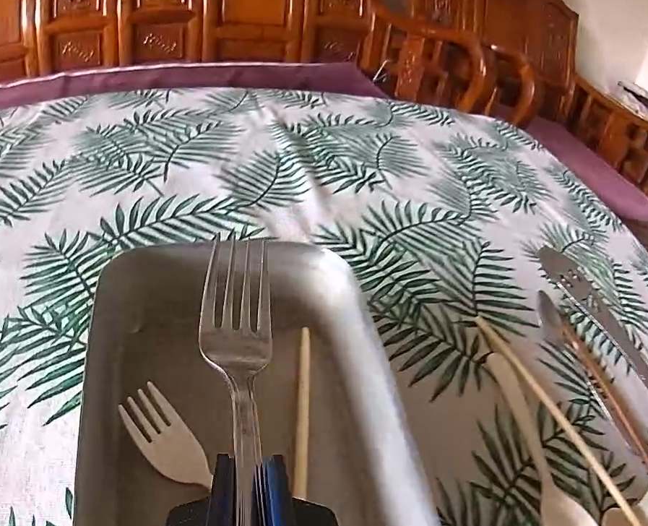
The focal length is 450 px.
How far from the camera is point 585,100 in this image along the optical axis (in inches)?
52.65

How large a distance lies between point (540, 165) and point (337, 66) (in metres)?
0.738

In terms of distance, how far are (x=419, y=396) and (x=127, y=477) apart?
0.159m

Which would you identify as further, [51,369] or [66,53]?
[66,53]

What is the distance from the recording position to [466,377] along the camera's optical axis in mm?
256

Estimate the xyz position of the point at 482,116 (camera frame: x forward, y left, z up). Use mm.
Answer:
(721, -280, 265)

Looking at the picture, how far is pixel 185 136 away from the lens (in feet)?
1.418

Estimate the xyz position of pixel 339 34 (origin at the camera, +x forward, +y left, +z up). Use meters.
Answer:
(1.160, -0.069, 0.661)

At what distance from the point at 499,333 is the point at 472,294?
0.039 m

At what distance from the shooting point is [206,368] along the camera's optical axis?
0.709 ft

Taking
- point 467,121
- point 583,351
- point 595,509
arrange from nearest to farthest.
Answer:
point 595,509, point 583,351, point 467,121

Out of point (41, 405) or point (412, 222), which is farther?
point (412, 222)

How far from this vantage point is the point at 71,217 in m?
0.300

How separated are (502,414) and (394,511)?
0.369 ft

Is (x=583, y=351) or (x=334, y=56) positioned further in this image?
(x=334, y=56)

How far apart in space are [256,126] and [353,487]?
397 mm

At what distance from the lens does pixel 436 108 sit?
66.7 cm

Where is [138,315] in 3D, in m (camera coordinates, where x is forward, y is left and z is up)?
(0.209, 0.093, -0.024)

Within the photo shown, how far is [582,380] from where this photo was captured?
28.2 cm

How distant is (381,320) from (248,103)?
0.371 m

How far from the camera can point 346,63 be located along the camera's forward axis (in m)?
1.210

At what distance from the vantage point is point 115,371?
182mm

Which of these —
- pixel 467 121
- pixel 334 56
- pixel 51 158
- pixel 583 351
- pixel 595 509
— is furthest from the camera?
pixel 334 56
